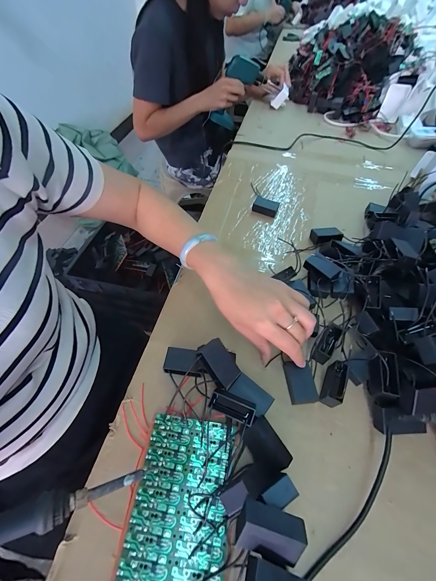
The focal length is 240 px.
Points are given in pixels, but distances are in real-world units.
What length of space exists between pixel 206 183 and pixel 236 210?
1.891 feet

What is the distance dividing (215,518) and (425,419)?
0.761ft

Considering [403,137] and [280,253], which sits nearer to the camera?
[280,253]

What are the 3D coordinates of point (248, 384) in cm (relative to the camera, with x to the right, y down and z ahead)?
(3.6, 11.1, 28.9)

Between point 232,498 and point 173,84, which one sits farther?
point 173,84

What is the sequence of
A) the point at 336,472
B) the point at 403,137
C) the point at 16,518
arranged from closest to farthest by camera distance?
1. the point at 16,518
2. the point at 336,472
3. the point at 403,137

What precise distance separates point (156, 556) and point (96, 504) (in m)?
0.07

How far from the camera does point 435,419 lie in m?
0.25

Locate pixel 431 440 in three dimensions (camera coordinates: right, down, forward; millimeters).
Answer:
(238, 167, 272)

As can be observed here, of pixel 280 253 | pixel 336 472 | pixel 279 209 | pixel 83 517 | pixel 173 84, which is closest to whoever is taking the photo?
pixel 83 517

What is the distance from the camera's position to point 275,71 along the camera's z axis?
0.77m

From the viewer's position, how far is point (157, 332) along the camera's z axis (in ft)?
1.14

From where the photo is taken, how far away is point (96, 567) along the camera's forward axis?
0.21 metres

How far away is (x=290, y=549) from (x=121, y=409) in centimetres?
20.1

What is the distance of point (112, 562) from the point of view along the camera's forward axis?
214mm

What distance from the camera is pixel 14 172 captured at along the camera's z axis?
8.16 inches

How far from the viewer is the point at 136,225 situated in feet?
1.22

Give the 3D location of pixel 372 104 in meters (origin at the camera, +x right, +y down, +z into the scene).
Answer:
(0.462, -0.558, 0.729)

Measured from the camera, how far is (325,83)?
76.2 cm

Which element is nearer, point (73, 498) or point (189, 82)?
point (73, 498)

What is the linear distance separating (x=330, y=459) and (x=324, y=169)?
0.60 meters

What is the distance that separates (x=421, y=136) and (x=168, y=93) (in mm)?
738

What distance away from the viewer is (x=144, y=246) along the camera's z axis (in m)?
0.93
